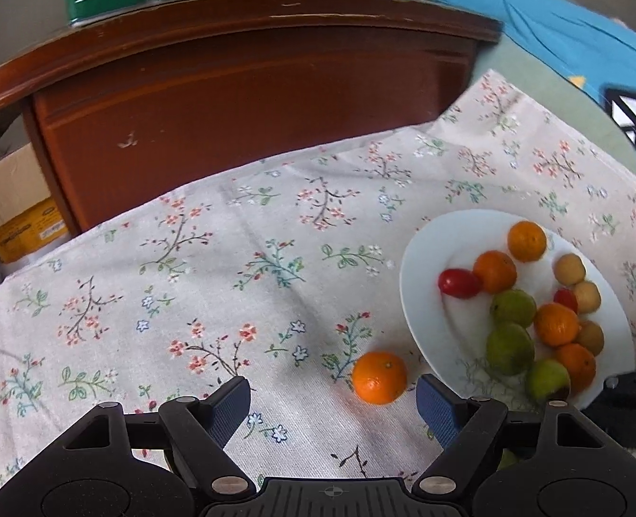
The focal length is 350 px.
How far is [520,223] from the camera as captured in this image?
253 mm

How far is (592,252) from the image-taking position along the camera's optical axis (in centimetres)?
28.9

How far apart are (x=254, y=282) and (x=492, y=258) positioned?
0.164m

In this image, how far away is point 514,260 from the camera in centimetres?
26.0

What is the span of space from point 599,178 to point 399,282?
262 millimetres

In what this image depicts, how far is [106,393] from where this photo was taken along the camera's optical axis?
174mm

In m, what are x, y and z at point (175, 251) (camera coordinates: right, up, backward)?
(-0.107, 0.007, -0.251)

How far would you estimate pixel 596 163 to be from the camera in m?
0.271

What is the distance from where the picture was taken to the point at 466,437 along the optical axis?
0.072 metres

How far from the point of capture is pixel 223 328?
21.0cm

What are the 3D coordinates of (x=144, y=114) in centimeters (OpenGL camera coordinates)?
(-12.9, 10.9, -22.6)

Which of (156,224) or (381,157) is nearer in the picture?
(156,224)

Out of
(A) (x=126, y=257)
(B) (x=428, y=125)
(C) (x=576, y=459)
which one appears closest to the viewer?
(C) (x=576, y=459)

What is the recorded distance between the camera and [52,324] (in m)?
0.201

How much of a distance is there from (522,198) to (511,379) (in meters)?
0.220

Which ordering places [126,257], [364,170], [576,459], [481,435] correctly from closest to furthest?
[576,459], [481,435], [126,257], [364,170]

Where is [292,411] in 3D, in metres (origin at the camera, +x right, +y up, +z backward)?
(-0.014, -0.081, -0.177)

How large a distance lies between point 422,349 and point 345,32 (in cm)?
25.8

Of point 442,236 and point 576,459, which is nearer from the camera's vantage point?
point 576,459

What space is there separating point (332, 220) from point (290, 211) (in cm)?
3.4

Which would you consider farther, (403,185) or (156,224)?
(403,185)

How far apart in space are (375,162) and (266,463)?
28.9cm

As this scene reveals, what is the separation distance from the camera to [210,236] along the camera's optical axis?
26.2 centimetres
